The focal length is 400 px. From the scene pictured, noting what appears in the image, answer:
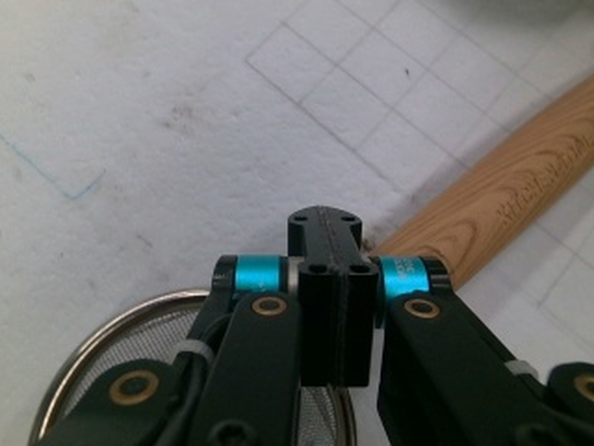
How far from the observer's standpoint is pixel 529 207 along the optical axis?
0.370 feet

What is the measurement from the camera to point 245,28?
13.6cm

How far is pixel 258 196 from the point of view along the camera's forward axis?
124 millimetres

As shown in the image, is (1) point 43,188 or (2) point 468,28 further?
(2) point 468,28

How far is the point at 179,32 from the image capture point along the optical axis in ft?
0.44

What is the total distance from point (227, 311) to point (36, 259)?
0.08m

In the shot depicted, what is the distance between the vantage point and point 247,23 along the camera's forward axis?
0.14 meters

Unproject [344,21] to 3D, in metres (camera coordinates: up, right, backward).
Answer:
(0.070, 0.016, -0.139)

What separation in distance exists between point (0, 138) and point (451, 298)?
0.451 ft

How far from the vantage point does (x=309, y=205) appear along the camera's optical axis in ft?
0.41

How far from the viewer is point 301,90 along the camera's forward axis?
0.434 feet

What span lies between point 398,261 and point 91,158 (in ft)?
0.32

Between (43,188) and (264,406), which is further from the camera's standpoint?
(43,188)

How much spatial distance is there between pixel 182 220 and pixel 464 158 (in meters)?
0.09

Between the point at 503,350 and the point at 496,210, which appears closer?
the point at 503,350

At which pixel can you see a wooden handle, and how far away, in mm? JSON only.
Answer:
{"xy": [522, 186], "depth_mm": 112}

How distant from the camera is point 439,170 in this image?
0.13m

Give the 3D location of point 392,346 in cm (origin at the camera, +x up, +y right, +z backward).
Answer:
(-2.1, 1.6, -6.8)
